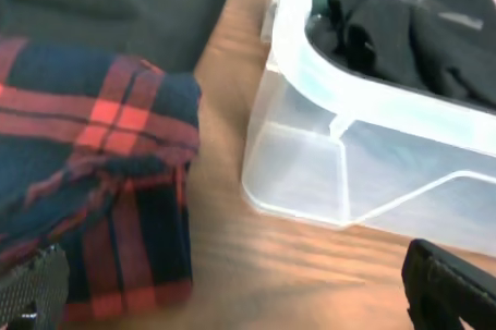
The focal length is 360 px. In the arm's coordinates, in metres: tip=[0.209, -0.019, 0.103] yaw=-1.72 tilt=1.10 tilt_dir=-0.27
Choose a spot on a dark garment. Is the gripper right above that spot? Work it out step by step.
Dark garment: at (418, 25)
Going straight down, the gripper lands at: (172, 323)
Offset right in the picture ≈ 0.130 m
Offset up in the picture ≈ 0.161 m
Picture right, in the arm's axes = (cos(yaw), sin(yaw)) = (cos(-1.72), sin(-1.72)) = (-0.149, -0.989)
Picture up, in the arm's axes = (-sin(yaw), cos(yaw)) = (0.989, -0.149)
Move = offset right * picture right + offset up * picture up = 0.130 * (-0.149, -0.989) + 0.161 * (0.989, -0.149) = (0.140, -0.153) m
Goal = tip + move = (0.209, -0.019) + (0.140, -0.153) = (0.349, -0.172) m
Length of the move = sqrt(0.140^2 + (-0.153)^2) = 0.207 m
Lined up (within 0.02 m)? 0.207 >= 0.02, so no
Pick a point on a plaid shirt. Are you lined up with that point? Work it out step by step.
Plaid shirt: at (37, 134)
Going straight down, the gripper lands at: (172, 323)
Offset right in the picture ≈ -0.080 m
Offset up in the picture ≈ 0.074 m
Picture right, in the arm's axes = (cos(yaw), sin(yaw)) = (cos(-1.72), sin(-1.72)) = (-0.149, -0.989)
Picture up, in the arm's axes = (-sin(yaw), cos(yaw)) = (0.989, -0.149)
Move = offset right * picture right + offset up * picture up = -0.080 * (-0.149, -0.989) + 0.074 * (0.989, -0.149) = (0.085, 0.068) m
Goal = tip + move = (0.209, -0.019) + (0.085, 0.068) = (0.294, 0.049) m
Length of the move = sqrt(0.085^2 + 0.068^2) = 0.109 m
Lined up (within 0.02 m)? 0.109 >= 0.02, so no
